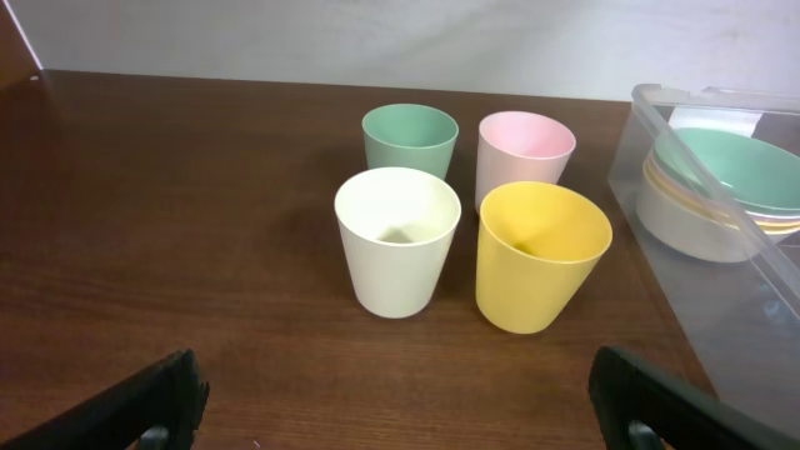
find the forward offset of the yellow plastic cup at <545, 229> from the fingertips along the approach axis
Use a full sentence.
In the gripper's forward direction, the gap from the tips to the yellow plastic cup at <545, 229> measures 18.6 cm.
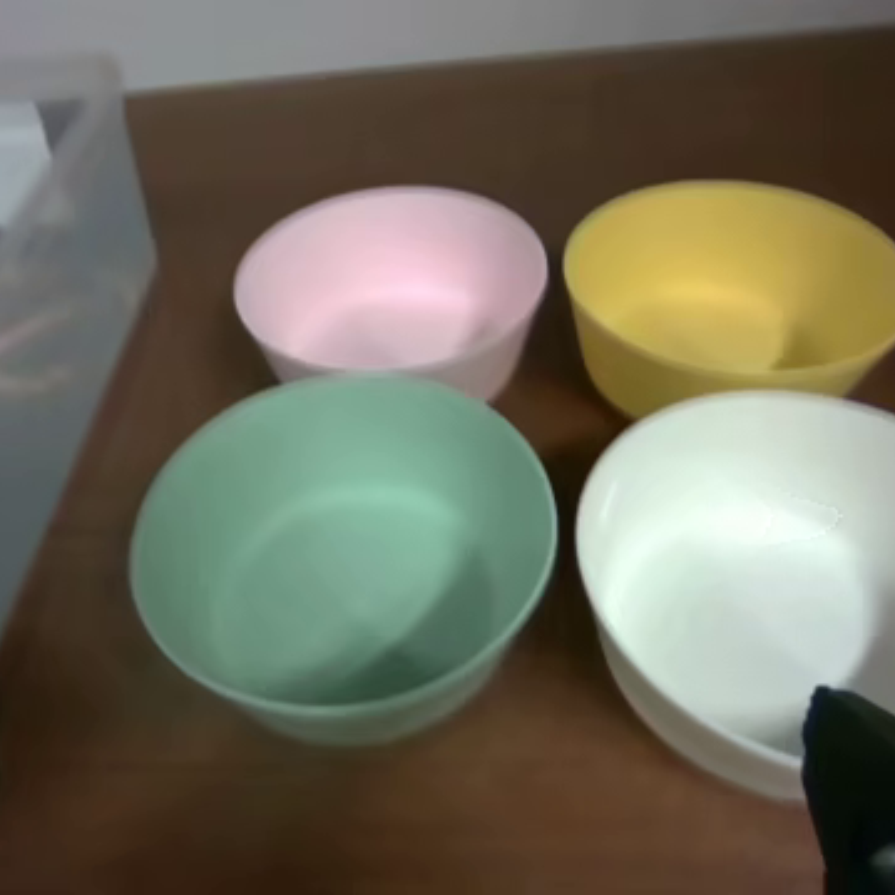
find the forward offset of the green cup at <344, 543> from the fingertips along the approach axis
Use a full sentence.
In the gripper's forward direction, the gap from the tips to the green cup at <344, 543> measures 16.6 cm.
